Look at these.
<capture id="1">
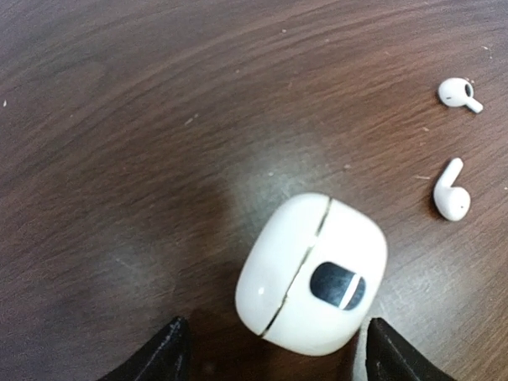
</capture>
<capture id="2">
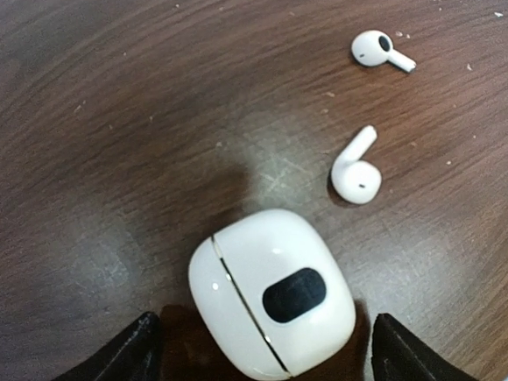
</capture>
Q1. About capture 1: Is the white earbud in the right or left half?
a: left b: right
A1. b

